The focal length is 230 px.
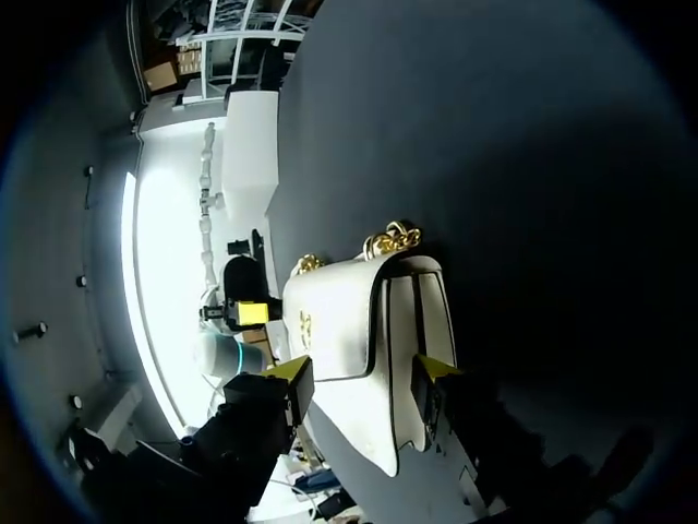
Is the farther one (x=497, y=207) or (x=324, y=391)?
(x=324, y=391)

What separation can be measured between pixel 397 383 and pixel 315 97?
1.163 ft

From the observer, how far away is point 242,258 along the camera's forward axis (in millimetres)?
332

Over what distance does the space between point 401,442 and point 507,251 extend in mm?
122

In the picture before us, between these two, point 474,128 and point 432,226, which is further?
point 432,226

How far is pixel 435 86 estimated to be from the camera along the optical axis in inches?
3.99

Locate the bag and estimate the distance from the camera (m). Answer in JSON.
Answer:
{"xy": [338, 317], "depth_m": 0.129}

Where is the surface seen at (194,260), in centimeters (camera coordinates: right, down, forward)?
(-190.1, -12.0, 211.5)

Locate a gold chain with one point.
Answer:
(392,237)

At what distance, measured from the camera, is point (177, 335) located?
1.959 meters

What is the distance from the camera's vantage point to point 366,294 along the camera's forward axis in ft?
0.352

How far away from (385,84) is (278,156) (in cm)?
44.4

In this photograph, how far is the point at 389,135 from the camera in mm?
147

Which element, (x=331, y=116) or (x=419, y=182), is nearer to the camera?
(x=419, y=182)

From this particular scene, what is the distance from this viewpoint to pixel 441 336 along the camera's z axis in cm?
11.8

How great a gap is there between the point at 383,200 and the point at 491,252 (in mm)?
94

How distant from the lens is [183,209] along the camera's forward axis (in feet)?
6.680

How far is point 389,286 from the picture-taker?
0.348 feet

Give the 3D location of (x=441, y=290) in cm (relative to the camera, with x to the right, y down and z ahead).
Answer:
(4.3, 1.1, 11.9)
